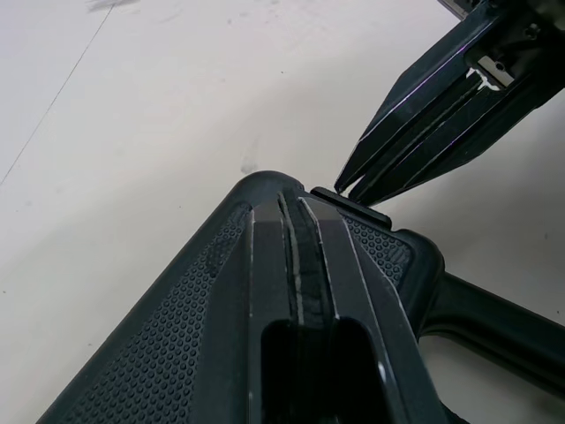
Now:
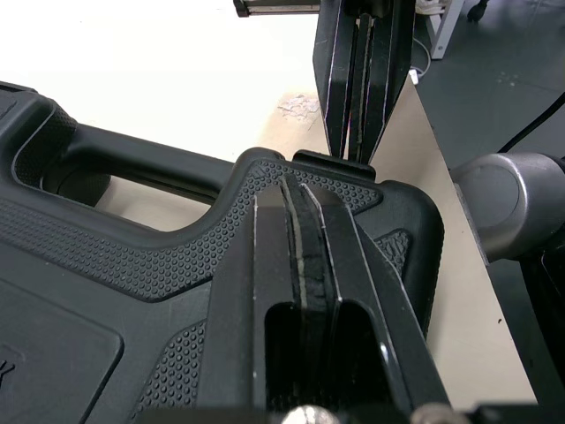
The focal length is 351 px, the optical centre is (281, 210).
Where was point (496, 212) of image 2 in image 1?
out of view
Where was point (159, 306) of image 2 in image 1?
moved
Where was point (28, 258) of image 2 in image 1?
out of view
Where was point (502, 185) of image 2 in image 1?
out of view
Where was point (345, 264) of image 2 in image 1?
on the gripper
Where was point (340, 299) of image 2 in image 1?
on the gripper
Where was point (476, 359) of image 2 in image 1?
out of view
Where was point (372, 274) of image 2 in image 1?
on the gripper
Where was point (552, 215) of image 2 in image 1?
out of view
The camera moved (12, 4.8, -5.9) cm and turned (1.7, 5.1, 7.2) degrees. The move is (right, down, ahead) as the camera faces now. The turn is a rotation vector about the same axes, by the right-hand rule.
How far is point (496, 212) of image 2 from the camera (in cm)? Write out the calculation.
In image 1: out of view, so can't triangulate
Estimated depth ≈ 28.3 cm
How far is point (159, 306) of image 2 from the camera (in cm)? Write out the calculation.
In image 1: it moved, so can't triangulate
Estimated depth ≈ 9.6 cm
